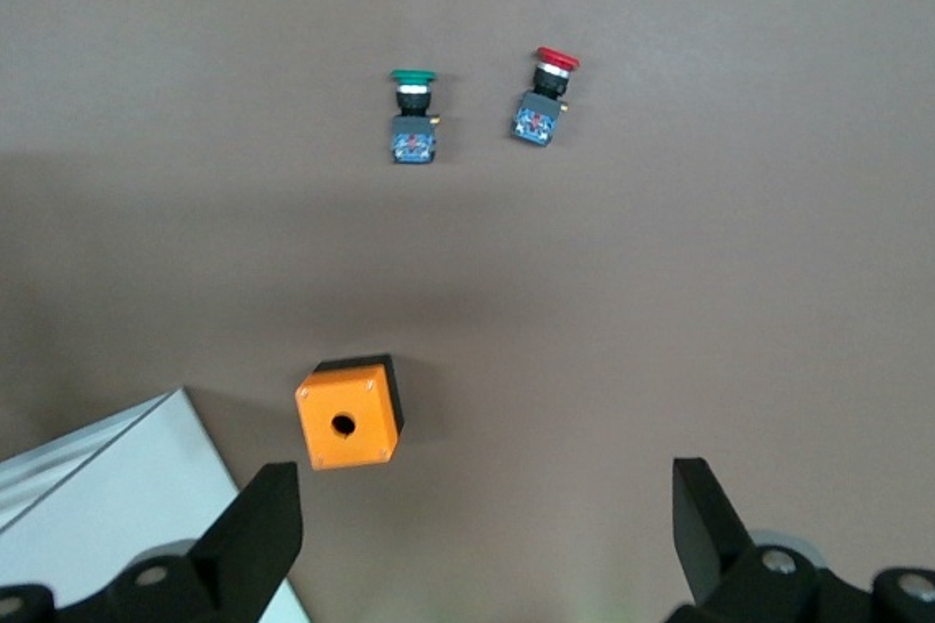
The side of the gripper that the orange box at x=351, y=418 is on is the left.
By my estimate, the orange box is 57.1 cm from the camera.
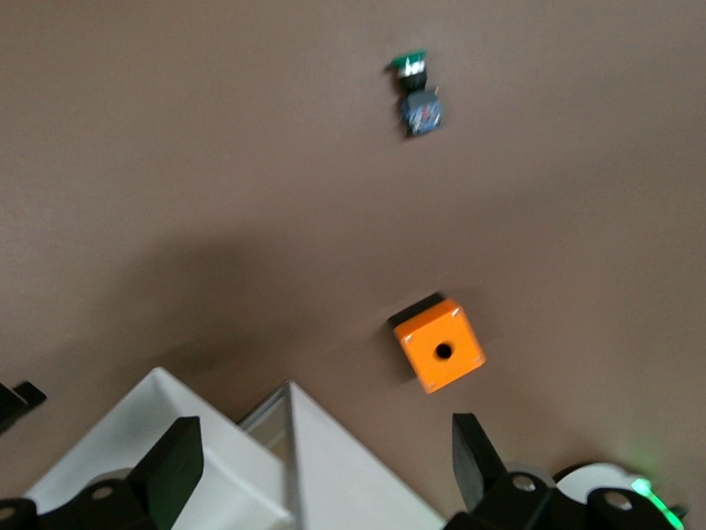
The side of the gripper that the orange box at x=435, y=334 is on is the right.
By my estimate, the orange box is 46.5 cm from the camera.
